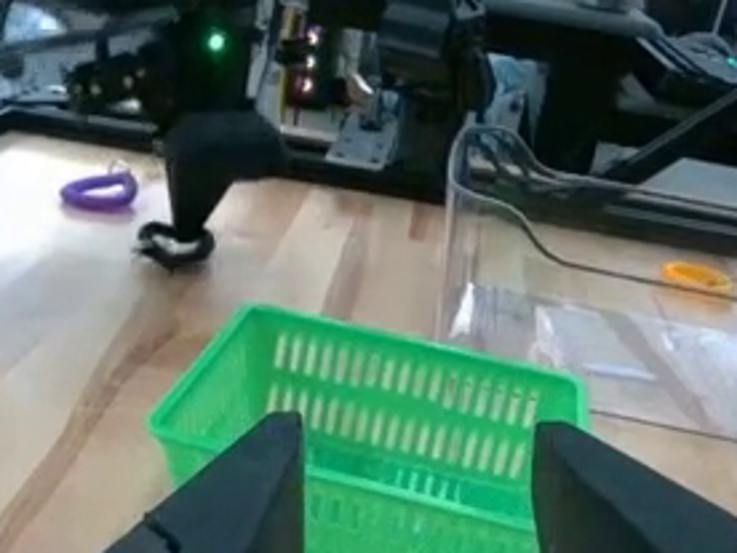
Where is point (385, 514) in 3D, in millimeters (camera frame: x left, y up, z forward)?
(-6, -84, 302)

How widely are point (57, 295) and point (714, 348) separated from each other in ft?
1.225

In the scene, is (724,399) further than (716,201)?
No

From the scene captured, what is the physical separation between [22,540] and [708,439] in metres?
0.359

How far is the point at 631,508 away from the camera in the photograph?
81mm

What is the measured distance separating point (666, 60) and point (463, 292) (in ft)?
2.374

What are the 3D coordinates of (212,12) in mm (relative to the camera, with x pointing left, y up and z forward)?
(88, 147, 486)

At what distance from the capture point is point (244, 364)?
0.396 meters

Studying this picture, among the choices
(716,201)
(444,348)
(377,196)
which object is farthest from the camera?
(377,196)

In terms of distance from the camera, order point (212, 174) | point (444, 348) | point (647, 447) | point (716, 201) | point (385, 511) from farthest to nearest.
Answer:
1. point (716, 201)
2. point (212, 174)
3. point (647, 447)
4. point (444, 348)
5. point (385, 511)

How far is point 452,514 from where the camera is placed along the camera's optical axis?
0.296 m

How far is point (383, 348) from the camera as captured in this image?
39.0cm

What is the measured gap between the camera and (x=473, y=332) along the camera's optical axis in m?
0.505

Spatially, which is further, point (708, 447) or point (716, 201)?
point (716, 201)

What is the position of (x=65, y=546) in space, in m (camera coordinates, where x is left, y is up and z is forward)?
(0.118, -0.105, 0.330)

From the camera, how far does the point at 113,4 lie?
45.8 centimetres

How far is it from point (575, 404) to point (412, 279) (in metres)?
0.249

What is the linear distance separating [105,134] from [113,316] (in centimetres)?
31.2

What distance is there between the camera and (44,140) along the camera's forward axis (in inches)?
28.87

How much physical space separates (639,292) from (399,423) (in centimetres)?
16.8

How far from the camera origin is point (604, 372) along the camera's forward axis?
19.42 inches

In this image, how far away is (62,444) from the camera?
0.383 m

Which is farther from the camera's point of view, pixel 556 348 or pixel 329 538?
pixel 556 348
